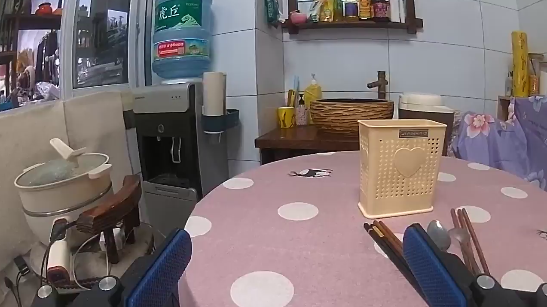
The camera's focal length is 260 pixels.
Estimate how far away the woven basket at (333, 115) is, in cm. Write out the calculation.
True size: about 34.8 cm
Opposite edges: (311, 116), (391, 117)
Size in pixels = sqrt((391 - 311)^2 + (117 - 116)^2) = 80 px
Distance = focal length * true size / size in pixels = 260 * 34.8 / 80 = 113.1 cm
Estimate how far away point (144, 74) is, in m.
1.060
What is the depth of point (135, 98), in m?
0.937
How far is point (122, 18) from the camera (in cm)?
90.9
